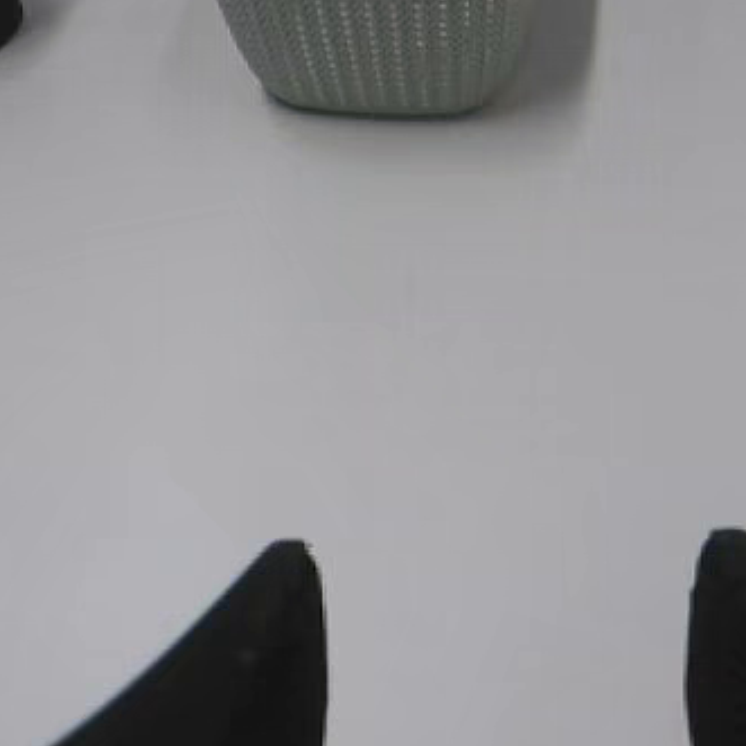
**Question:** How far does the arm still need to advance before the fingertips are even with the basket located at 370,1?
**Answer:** 15.4in

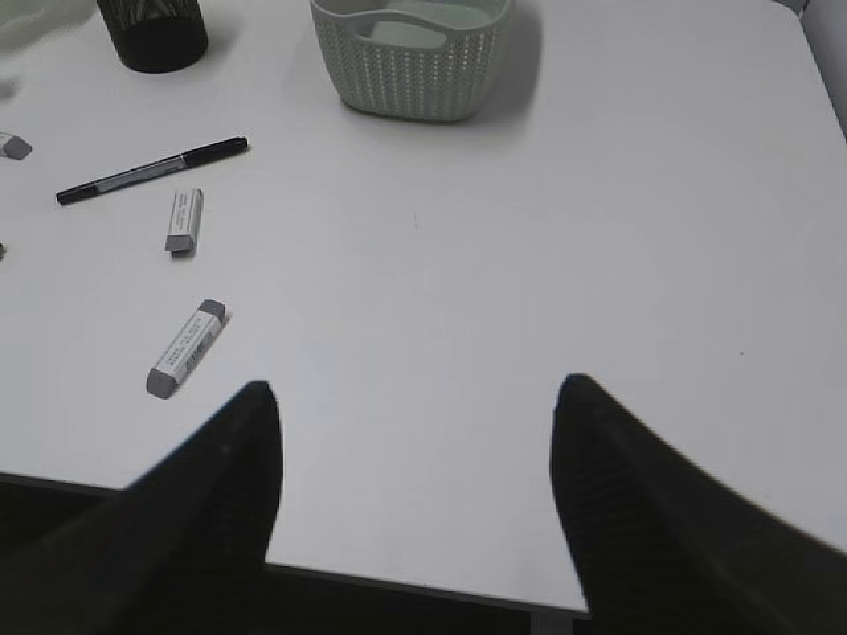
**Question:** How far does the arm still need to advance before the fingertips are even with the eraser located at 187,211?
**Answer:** 13.5in

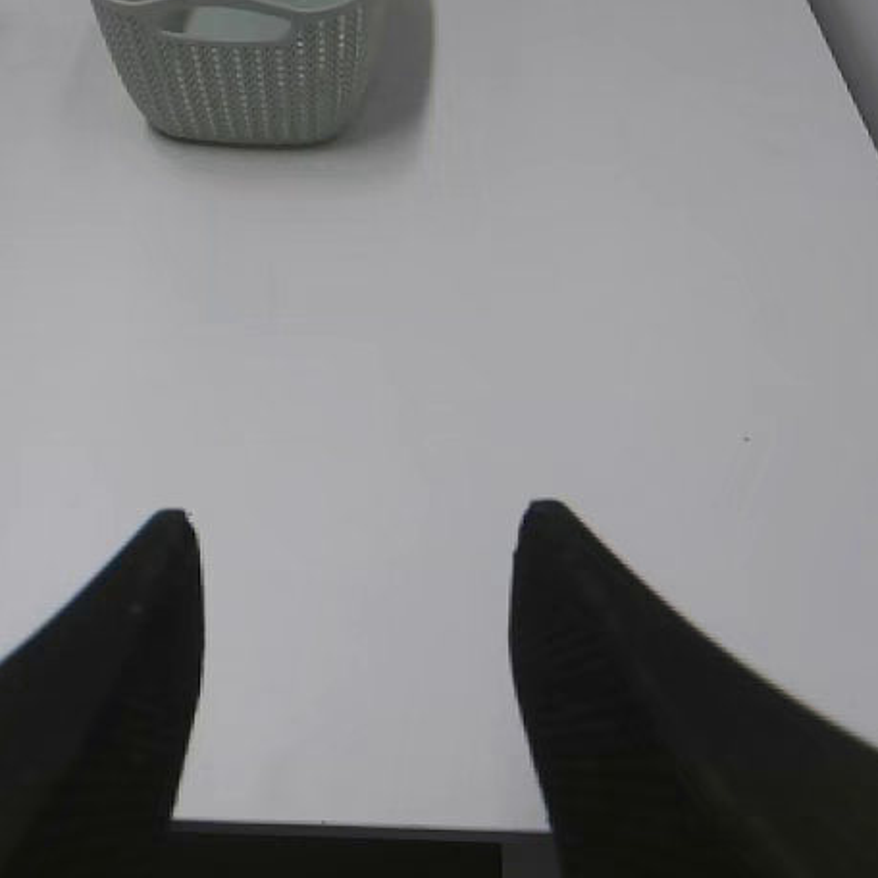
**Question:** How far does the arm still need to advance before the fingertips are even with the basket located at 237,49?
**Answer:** 15.4in

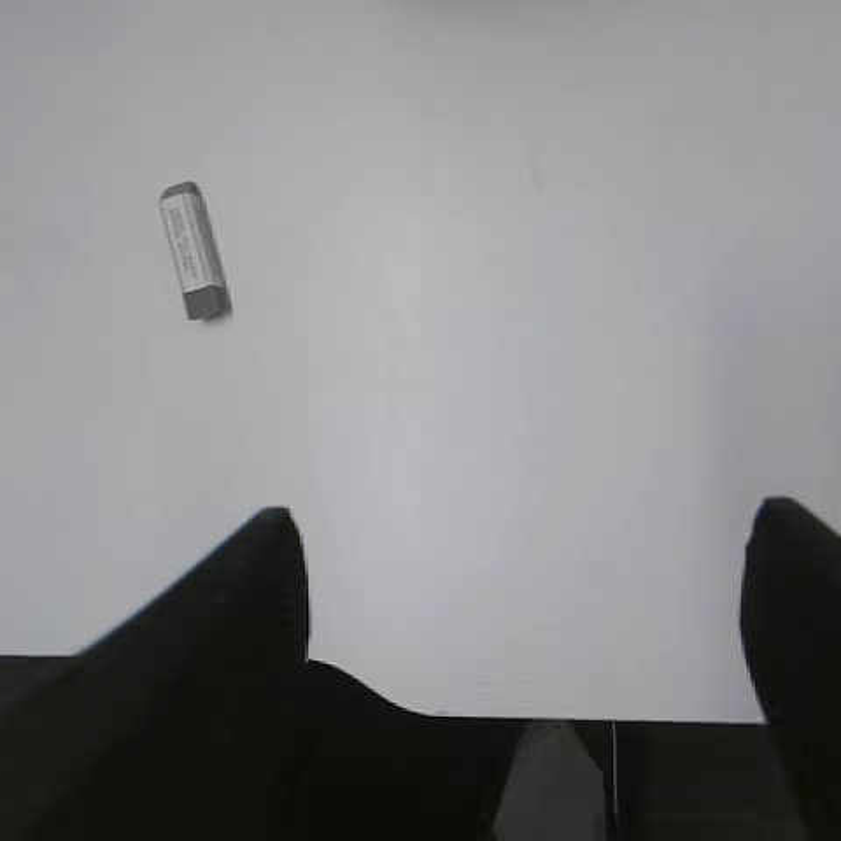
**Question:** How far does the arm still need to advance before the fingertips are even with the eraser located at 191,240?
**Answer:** 11.2in

